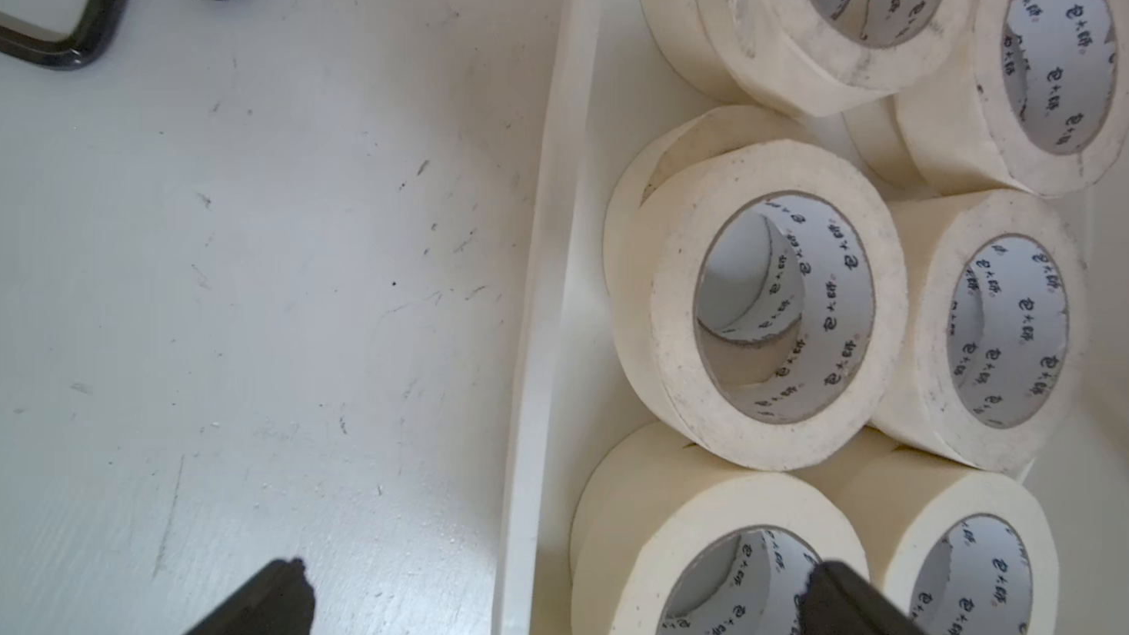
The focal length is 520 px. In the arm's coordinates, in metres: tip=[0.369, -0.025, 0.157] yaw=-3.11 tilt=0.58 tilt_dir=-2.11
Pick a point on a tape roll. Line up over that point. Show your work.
Tape roll: at (701, 539)
Going straight down, the gripper lands at: (452, 421)
Offset right in the image ≈ 0.074 m
Offset up in the image ≈ -0.026 m
Image right, in the arm's axes = (cos(yaw), sin(yaw)) = (cos(-3.11), sin(-3.11)) = (-1.000, -0.032)
Image up, in the arm's axes = (-sin(yaw), cos(yaw)) = (0.032, -1.000)
Move = offset right × image right + offset up × image up = 0.074 × (-1.000, -0.032) + (-0.026) × (0.032, -1.000) = (-0.075, 0.024) m
Goal = tip + move = (0.369, -0.025) + (-0.075, 0.024) = (0.294, -0.001) m
Length of the move = √((-0.075)² + 0.024²) = 0.079 m
Lined up to begin with (within 0.02 m)? 0.079 ≥ 0.02, so no
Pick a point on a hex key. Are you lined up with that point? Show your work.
Hex key: at (71, 52)
Going straight down, the gripper lands at: (452, 421)
Offset right in the image ≈ -0.132 m
Offset up in the image ≈ 0.130 m
Image right, in the arm's axes = (cos(yaw), sin(yaw)) = (cos(-3.11), sin(-3.11)) = (-1.000, -0.032)
Image up, in the arm's axes = (-sin(yaw), cos(yaw)) = (0.032, -1.000)
Move = offset right × image right + offset up × image up = -0.132 × (-1.000, -0.032) + 0.130 × (0.032, -1.000) = (0.136, -0.126) m
Goal = tip + move = (0.369, -0.025) + (0.136, -0.126) = (0.505, -0.151) m
Length of the move = √(0.136² + (-0.126)²) = 0.185 m
Lined up (within 0.02 m)? 0.185 ≥ 0.02, so no
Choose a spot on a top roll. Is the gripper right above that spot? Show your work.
Top roll: at (988, 129)
Going straight down, the gripper lands at: (452, 421)
Offset right in the image ≈ 0.195 m
Offset up in the image ≈ 0.113 m
Image right, in the arm's axes = (cos(yaw), sin(yaw)) = (cos(-3.11), sin(-3.11)) = (-1.000, -0.032)
Image up, in the arm's axes = (-sin(yaw), cos(yaw)) = (0.032, -1.000)
Move = offset right × image right + offset up × image up = 0.195 × (-1.000, -0.032) + 0.113 × (0.032, -1.000) = (-0.191, -0.119) m
Goal = tip + move = (0.369, -0.025) + (-0.191, -0.119) = (0.178, -0.144) m
Length of the move = √((-0.191)² + (-0.119)²) = 0.225 m
Lined up (within 0.02 m)? 0.225 ≥ 0.02, so no
